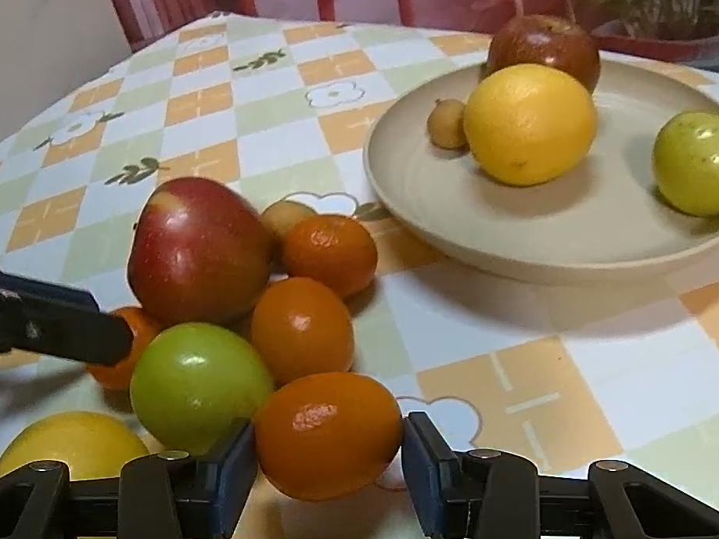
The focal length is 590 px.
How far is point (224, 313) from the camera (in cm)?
21.6
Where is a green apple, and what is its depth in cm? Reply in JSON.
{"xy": [197, 379], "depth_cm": 17.5}
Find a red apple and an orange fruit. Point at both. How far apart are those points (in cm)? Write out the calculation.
Red apple: pixel (201, 251), depth ~ 20.8 cm
Orange fruit: pixel (327, 431), depth ~ 12.9 cm
Gap across the image ~ 6.5 cm
Depth gap = 20.8 - 12.9 = 7.9 cm
Distance = sqrt(gap across the image**2 + depth gap**2) = sqrt(6.5**2 + 7.9**2) = 10.2 cm
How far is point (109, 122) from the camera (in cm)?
45.7
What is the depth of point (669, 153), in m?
0.219
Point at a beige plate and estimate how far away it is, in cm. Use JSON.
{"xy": [597, 223], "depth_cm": 23.8}
